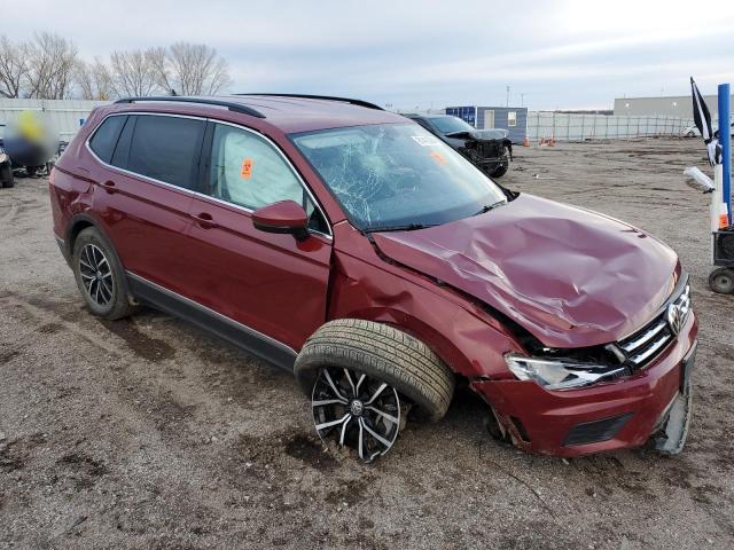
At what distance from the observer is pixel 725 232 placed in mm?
5297

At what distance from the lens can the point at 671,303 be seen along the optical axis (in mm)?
2816

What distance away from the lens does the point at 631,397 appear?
2.43 m

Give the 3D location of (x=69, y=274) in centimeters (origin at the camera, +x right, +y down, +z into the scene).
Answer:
(-327, -1, 627)

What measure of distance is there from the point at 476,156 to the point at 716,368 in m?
11.0

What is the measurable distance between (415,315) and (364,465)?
0.87 metres

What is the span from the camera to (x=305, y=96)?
4602 millimetres

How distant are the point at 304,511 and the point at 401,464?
57 centimetres

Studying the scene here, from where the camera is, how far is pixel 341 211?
9.74 feet

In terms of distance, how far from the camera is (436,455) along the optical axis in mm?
2992

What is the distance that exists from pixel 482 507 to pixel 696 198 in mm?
11504

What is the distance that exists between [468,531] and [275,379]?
1.76 meters

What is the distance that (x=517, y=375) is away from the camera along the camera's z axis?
2.42 meters

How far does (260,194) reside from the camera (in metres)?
3.29

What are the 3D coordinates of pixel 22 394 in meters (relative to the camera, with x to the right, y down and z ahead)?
(-2.21, 0.77, 3.65)

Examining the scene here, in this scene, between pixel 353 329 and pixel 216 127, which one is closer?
pixel 353 329

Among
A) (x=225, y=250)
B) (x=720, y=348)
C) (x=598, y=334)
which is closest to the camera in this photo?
(x=598, y=334)

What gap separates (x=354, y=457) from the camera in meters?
2.96

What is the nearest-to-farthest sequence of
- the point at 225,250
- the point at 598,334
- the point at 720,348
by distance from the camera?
1. the point at 598,334
2. the point at 225,250
3. the point at 720,348

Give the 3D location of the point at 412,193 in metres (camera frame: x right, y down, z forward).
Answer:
(0.26, -0.48, 3.32)

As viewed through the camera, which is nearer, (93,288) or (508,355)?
(508,355)

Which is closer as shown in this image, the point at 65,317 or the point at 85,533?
the point at 85,533

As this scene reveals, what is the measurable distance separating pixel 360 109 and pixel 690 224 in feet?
23.3
